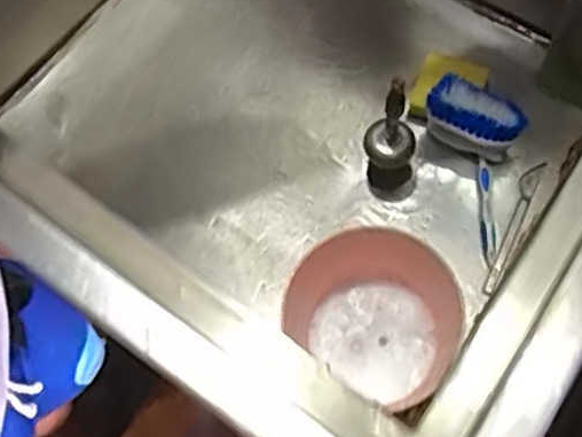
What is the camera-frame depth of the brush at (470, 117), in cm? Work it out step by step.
Opposite edges: (426, 97), (519, 138)
Real span across the view ≈ 11.6 cm
Span in pixels = √((519 − 426)² + (138 − 97)²) = 102 px
Focal length ≈ 760 px
Depth = focal length × real span / span in pixels = 760 × 11.6 / 102 = 86.4 cm
